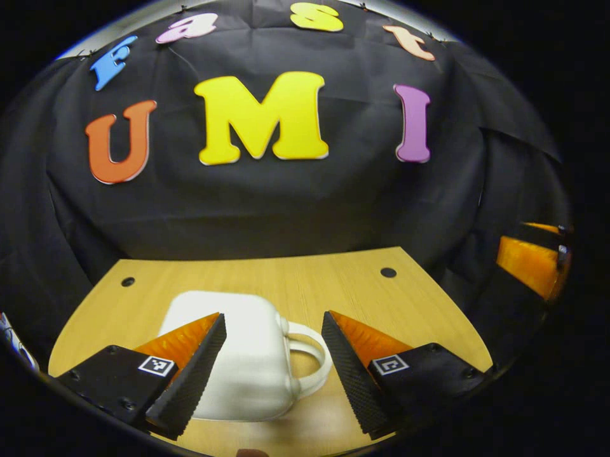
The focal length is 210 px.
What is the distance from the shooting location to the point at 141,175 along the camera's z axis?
404 millimetres

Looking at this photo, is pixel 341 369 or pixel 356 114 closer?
pixel 341 369

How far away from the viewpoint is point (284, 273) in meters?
0.560

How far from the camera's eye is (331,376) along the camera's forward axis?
0.257 meters

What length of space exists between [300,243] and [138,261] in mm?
563

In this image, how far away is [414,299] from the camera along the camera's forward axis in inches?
18.39

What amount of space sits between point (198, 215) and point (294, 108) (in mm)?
410

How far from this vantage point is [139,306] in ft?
1.112

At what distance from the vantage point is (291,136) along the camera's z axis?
440 mm

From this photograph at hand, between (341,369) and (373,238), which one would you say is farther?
(373,238)

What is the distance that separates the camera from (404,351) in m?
0.081

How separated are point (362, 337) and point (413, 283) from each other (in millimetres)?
535

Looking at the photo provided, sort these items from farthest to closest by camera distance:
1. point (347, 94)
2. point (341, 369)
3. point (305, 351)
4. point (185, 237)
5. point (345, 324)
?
point (185, 237) > point (347, 94) > point (305, 351) > point (345, 324) > point (341, 369)

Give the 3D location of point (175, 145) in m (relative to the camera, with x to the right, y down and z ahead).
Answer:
(-0.323, -0.249, 0.398)

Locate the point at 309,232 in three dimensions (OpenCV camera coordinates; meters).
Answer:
(0.015, 0.014, 0.597)

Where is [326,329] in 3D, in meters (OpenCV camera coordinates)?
(0.019, 0.086, 0.135)

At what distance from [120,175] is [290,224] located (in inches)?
21.44

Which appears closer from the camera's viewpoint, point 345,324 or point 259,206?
point 345,324

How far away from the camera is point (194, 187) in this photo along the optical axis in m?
0.461

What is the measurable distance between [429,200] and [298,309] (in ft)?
1.934

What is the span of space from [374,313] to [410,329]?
0.107 metres

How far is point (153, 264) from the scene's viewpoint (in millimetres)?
510

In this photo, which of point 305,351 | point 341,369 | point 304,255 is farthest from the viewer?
point 304,255
